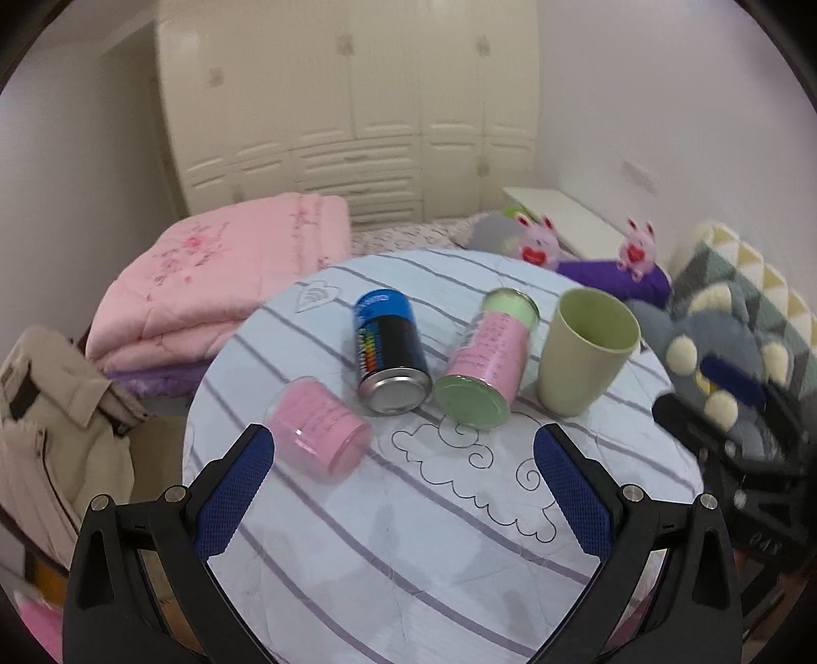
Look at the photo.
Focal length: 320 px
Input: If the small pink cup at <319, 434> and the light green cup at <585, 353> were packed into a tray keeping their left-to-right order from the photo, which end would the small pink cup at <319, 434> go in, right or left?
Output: Left.
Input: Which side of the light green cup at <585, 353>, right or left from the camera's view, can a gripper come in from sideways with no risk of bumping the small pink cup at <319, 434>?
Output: Right.
